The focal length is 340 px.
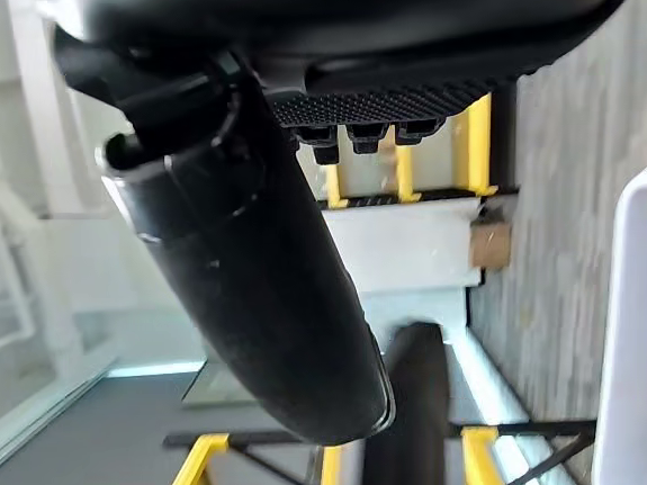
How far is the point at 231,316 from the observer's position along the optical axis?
6.6 cm

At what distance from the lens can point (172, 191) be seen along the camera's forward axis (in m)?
0.053

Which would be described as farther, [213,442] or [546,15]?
[213,442]

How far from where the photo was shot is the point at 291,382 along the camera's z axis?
74 mm

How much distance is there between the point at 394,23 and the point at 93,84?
0.139 feet

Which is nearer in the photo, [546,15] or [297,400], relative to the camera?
[546,15]

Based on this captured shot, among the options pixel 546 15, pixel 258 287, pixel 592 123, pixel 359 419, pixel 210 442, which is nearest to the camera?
pixel 546 15

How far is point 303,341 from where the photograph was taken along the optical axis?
0.233 ft

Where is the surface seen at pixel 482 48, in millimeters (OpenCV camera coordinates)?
(22, -27, 48)

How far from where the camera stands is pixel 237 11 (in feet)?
0.142

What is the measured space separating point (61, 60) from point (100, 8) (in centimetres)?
1.1

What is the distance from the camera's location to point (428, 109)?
7.5 cm

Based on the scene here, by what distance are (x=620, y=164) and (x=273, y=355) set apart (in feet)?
4.313

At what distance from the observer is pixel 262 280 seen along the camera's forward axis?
0.209 ft

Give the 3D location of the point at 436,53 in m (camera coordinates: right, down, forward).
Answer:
(0.016, -0.027, 0.049)

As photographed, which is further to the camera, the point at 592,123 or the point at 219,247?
the point at 592,123

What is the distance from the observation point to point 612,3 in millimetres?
44

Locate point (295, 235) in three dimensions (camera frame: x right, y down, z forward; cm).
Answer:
(-0.5, -0.1, 6.5)

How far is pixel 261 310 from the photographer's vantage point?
0.217 feet

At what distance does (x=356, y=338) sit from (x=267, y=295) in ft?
0.086

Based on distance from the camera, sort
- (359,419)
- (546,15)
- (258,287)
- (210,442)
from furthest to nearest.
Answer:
1. (210,442)
2. (359,419)
3. (258,287)
4. (546,15)

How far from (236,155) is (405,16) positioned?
3.1cm

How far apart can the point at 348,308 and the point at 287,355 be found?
17 mm
